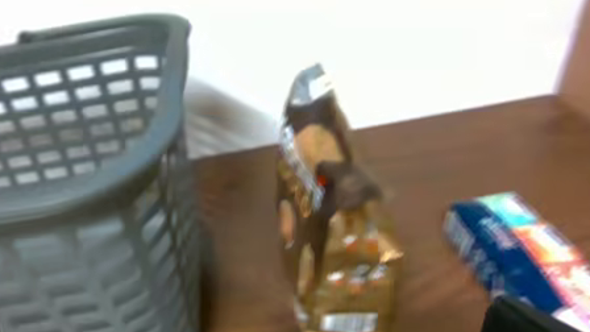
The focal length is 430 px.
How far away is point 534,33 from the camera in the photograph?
2.310 ft

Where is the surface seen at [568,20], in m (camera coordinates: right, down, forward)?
(0.412, -0.221, 0.701)

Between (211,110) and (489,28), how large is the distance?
0.442 meters

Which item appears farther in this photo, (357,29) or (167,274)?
(357,29)

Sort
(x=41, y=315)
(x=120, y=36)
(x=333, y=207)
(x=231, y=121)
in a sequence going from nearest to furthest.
(x=41, y=315)
(x=333, y=207)
(x=120, y=36)
(x=231, y=121)

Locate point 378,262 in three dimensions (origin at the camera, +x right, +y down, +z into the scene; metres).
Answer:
(0.069, 0.081, 0.366)

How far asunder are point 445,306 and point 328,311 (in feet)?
0.446

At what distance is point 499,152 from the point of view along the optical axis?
2.144ft

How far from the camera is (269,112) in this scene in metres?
0.699

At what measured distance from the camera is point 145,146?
21.9cm

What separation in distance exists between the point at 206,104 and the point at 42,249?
0.470 metres

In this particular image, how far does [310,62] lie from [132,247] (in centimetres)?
47.8

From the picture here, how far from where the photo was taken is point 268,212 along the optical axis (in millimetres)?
586

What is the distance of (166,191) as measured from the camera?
0.275 m

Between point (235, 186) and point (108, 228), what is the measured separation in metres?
0.406

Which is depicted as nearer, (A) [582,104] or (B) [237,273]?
(B) [237,273]

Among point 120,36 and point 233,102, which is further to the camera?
point 233,102

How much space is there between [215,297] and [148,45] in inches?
11.22

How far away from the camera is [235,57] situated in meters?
0.638

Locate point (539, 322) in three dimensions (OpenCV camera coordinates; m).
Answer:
(0.045, 0.029, 0.084)

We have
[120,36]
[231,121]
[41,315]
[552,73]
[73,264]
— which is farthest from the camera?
[552,73]

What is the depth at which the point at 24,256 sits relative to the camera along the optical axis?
0.225 metres

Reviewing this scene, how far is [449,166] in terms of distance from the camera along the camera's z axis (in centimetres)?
63.5
